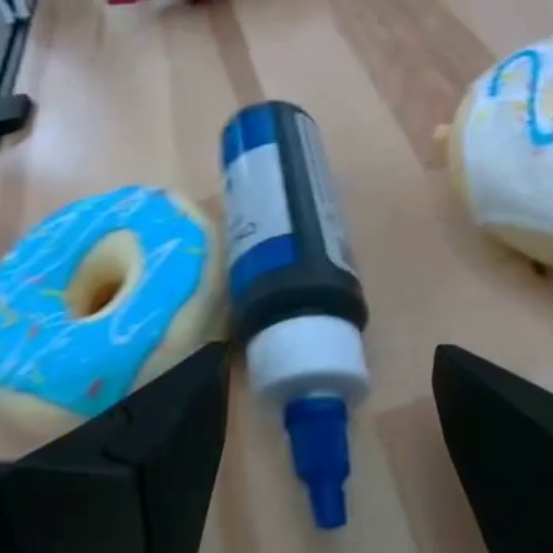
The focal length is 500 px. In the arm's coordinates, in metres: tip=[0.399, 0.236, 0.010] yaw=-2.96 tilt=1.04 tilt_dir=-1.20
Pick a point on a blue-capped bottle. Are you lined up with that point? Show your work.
Blue-capped bottle: at (297, 298)
Going straight down, the gripper lands at: (335, 363)
Error right in the picture ≈ -0.006 m
Error up in the picture ≈ 0.014 m
Picture right, in the arm's axes = (cos(yaw), sin(yaw)) = (cos(-2.96), sin(-2.96)) = (-0.984, -0.181)
Picture up, in the arm's axes = (-sin(yaw), cos(yaw)) = (0.181, -0.984)
Move = error right · picture right + error up · picture up = -0.006 · (-0.984, -0.181) + 0.014 · (0.181, -0.984) = (0.008, -0.013) m
New position = tip + move = (0.399, 0.236) + (0.008, -0.013) = (0.407, 0.223) m
Distance to move = √(0.008² + (-0.013)²) = 0.015 m
Lined up (within 0.02 m)? 0.015 < 0.02, so yes
